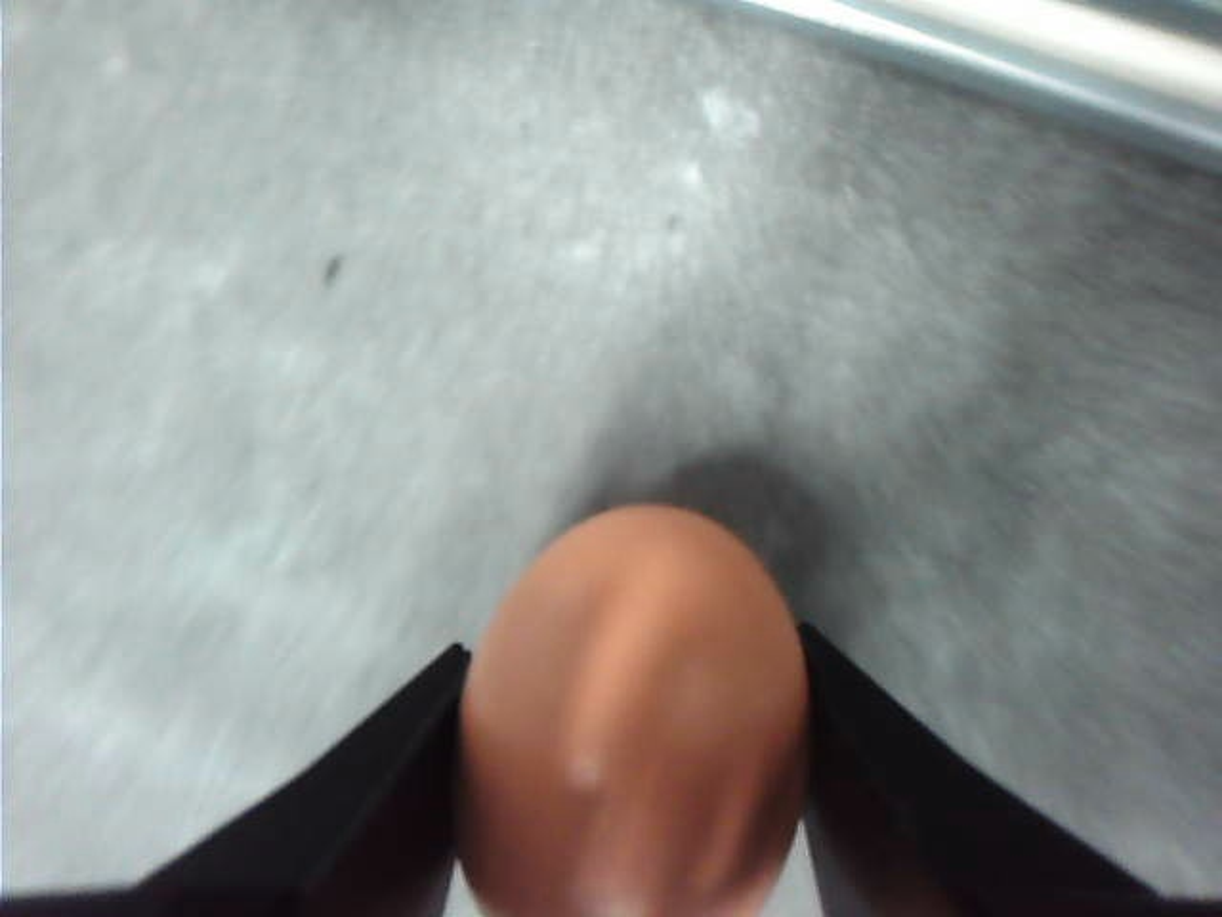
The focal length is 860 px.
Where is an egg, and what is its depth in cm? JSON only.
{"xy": [634, 705], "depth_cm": 8.4}
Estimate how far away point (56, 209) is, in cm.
15.2
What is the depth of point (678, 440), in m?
0.133
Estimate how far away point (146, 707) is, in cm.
14.6
